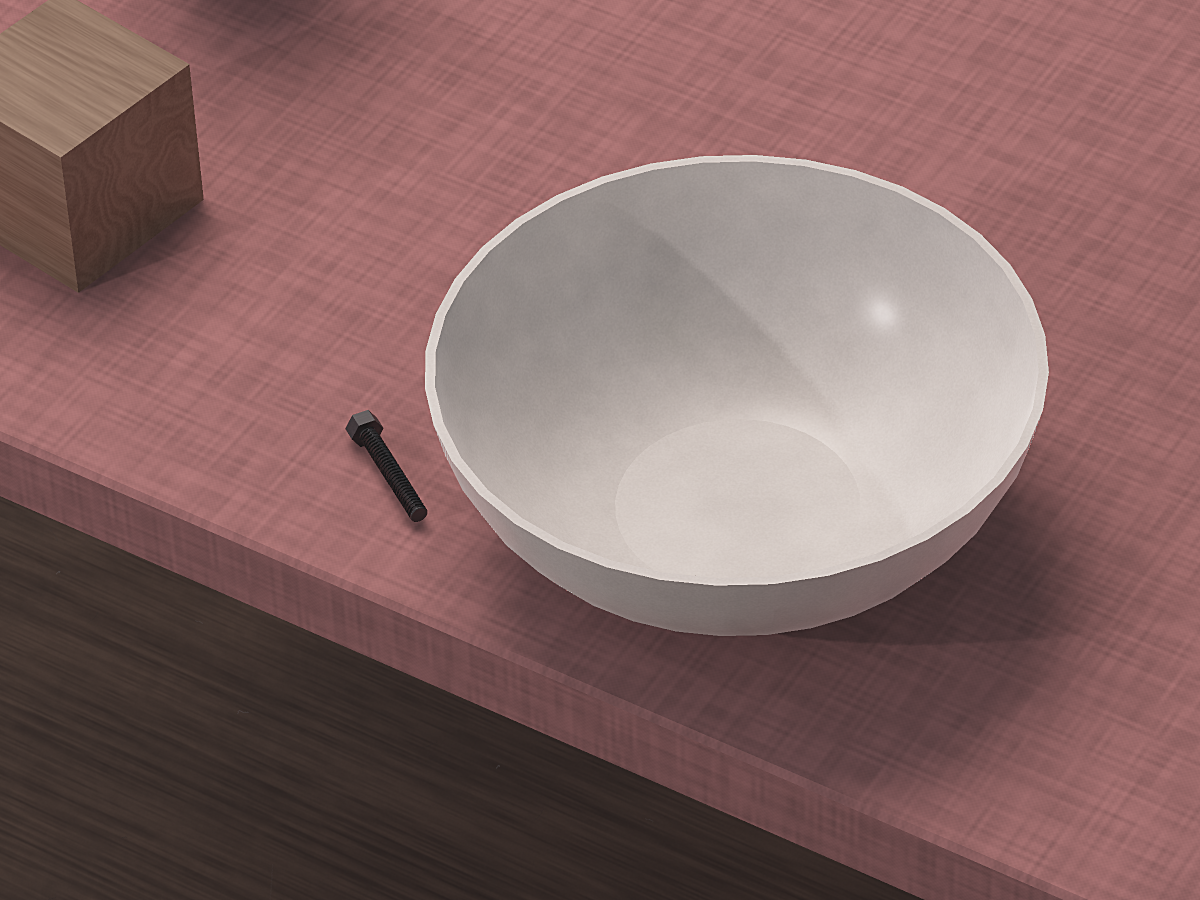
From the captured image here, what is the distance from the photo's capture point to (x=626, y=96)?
175.7 cm

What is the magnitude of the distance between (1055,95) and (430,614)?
307mm

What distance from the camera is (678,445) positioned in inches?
64.31

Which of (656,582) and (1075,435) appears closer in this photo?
(656,582)

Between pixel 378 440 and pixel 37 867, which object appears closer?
pixel 378 440

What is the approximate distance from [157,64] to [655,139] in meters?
0.169

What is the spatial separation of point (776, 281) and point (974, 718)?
0.170 m

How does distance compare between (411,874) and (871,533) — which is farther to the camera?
(411,874)

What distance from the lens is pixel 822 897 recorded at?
7.848 ft

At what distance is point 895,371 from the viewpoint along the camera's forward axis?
163.4 cm

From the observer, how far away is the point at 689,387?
164.8 centimetres

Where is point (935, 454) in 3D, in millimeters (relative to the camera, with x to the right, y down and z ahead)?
(102, 1, 1613)

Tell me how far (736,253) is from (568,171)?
102 millimetres

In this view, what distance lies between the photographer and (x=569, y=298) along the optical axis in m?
1.637

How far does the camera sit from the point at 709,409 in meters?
1.643

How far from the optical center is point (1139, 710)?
1555mm

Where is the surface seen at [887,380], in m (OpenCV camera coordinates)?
(0.088, -0.021, 1.635)
